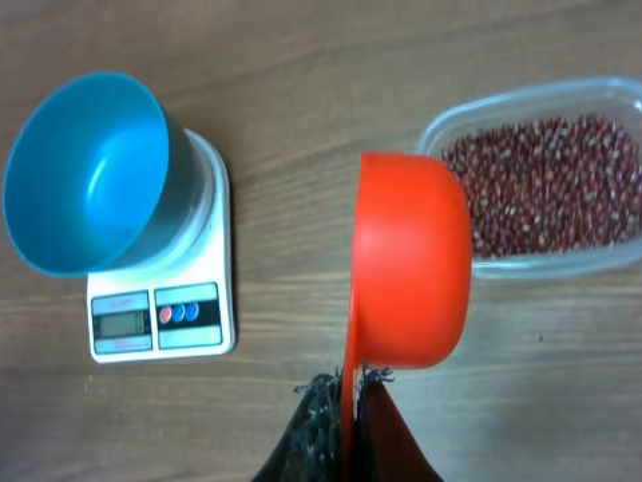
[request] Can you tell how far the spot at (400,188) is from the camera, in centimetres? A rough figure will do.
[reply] about 9 centimetres
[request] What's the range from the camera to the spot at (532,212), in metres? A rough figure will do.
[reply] about 0.28 metres
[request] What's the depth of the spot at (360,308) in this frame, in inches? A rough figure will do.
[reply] about 4 inches
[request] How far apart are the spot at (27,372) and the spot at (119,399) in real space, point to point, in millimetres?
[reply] about 124 millimetres
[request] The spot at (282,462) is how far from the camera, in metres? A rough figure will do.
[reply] about 0.06 metres
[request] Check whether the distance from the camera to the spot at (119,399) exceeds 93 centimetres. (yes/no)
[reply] no
